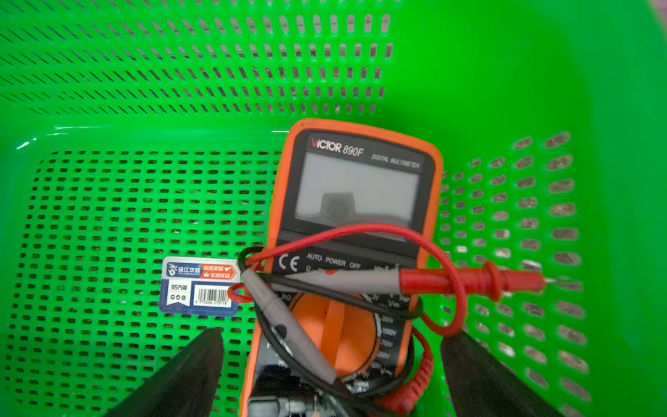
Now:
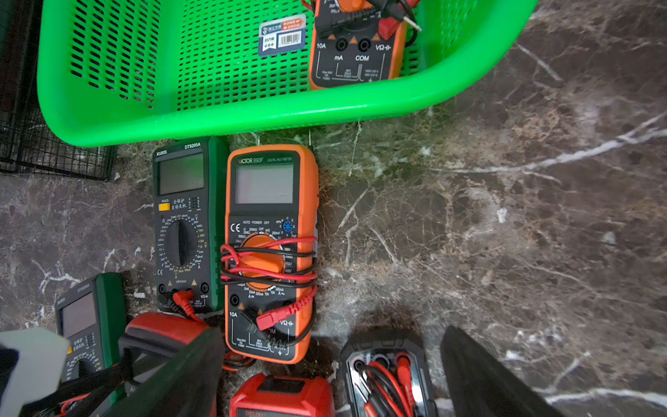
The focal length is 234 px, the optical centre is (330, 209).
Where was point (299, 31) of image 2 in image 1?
[228, 287]
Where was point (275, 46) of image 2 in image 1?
[188, 302]
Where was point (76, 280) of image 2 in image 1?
out of view
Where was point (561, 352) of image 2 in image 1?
out of view
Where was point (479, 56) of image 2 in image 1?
out of view
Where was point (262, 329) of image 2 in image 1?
out of view
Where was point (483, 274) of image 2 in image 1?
out of view
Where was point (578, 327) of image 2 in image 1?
out of view
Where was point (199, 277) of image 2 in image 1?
out of view
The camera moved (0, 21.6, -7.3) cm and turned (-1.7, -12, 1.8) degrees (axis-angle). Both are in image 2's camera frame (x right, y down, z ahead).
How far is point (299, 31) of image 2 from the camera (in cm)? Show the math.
Match in image 1: (228, 287)
Lens distortion: small, but non-square pixels can throw off triangulation
Depth: about 24.1 cm
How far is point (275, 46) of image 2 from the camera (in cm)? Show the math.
Match in image 1: (188, 302)
Lens distortion: small, but non-square pixels can throw off triangulation
Depth: about 24.7 cm
